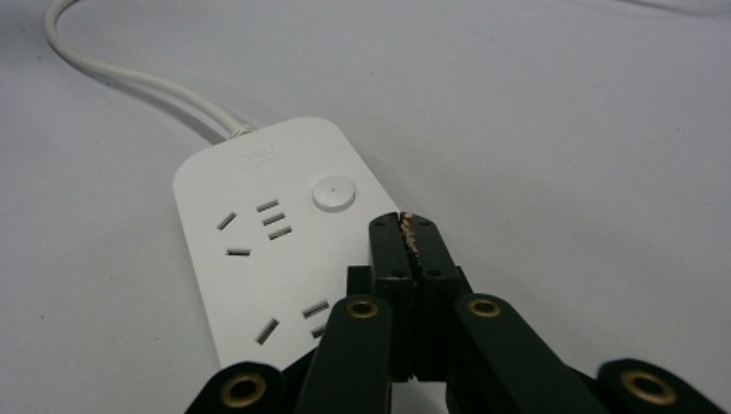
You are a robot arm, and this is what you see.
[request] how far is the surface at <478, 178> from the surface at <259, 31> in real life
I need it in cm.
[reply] 19.1 centimetres
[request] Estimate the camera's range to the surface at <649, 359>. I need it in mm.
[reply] 125 millimetres
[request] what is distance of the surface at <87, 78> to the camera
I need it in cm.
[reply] 23.6 centimetres
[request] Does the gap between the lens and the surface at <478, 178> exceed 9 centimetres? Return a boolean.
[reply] true
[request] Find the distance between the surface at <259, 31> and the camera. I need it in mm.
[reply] 265 millimetres
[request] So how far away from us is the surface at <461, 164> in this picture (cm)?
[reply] 18.1 centimetres
